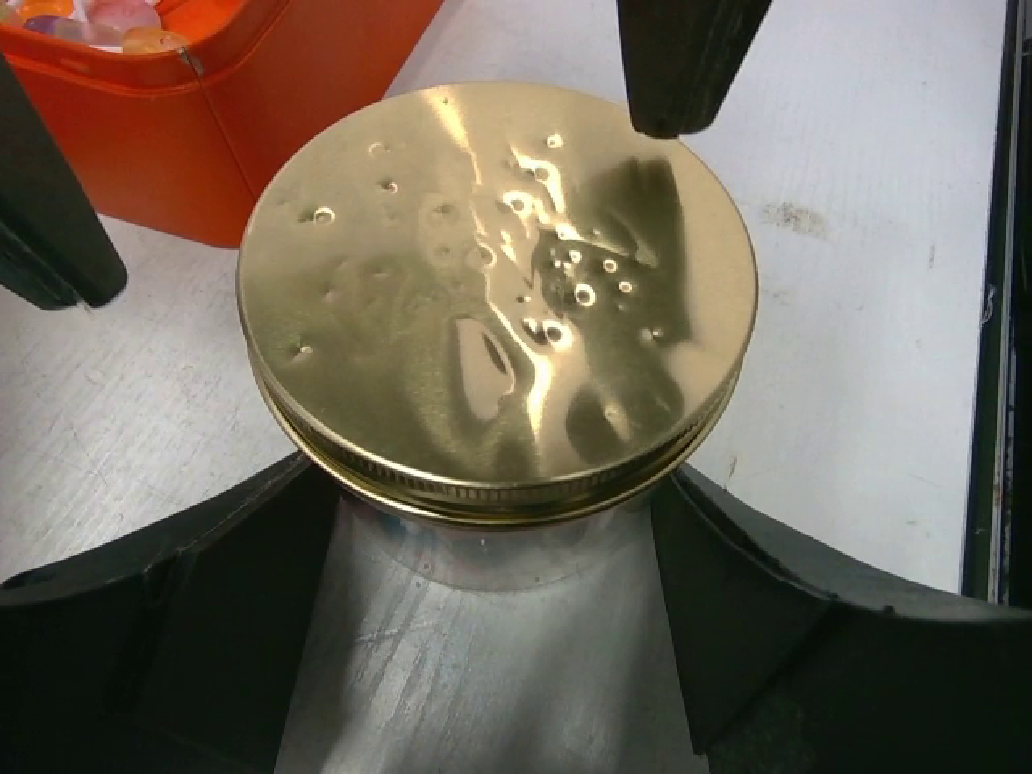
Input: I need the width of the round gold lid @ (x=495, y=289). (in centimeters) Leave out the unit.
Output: 7.7
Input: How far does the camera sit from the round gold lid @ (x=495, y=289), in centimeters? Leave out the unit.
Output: 9.6
